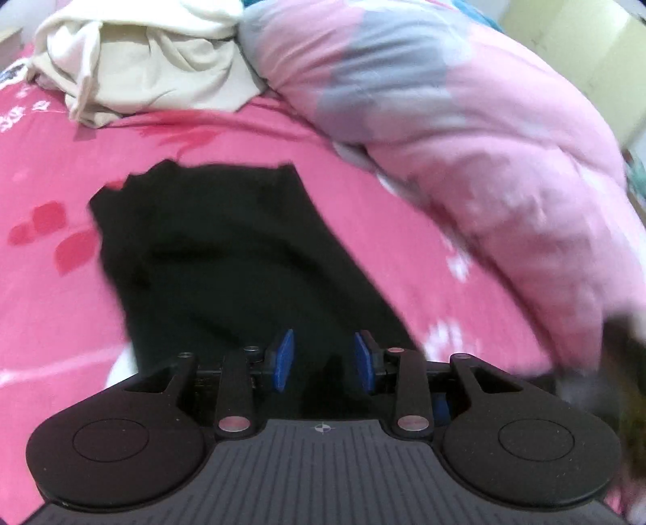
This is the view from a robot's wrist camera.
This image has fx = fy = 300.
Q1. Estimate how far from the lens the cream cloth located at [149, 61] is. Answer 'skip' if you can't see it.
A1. ~31.2 cm

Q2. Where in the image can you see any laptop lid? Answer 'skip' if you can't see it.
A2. skip

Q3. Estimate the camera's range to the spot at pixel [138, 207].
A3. ~21.4 cm

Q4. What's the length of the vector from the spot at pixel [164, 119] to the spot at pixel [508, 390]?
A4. ~40.7 cm

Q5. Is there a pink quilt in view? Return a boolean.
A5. true

